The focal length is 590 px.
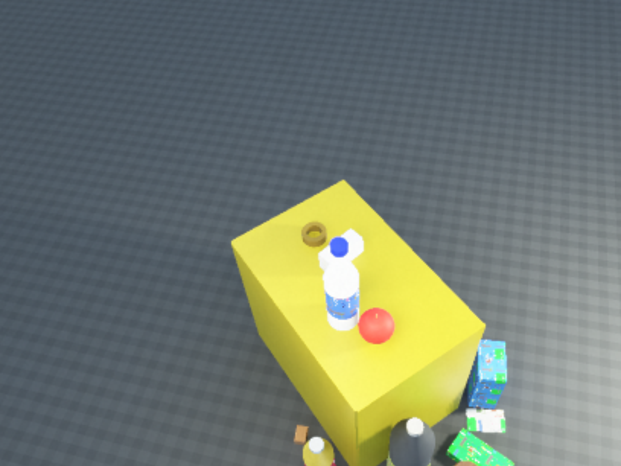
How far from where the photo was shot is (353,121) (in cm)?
205.8

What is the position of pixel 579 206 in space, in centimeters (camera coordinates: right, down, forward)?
(79.4, -7.8, 175.8)

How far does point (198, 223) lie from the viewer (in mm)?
1830

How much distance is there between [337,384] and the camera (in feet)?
3.41

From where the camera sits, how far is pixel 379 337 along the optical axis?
3.421 feet

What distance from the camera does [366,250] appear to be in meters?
1.22

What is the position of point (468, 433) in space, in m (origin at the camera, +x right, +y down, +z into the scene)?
(0.362, 0.460, 1.346)

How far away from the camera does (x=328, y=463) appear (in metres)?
1.22

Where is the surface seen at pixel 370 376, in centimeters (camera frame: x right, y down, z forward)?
(10.7, 25.6, 104.5)

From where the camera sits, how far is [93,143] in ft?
6.85

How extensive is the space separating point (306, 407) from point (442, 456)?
33.8 cm

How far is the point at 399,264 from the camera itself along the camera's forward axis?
1.19m

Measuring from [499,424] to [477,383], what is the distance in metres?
0.16

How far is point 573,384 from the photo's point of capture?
1.43 meters
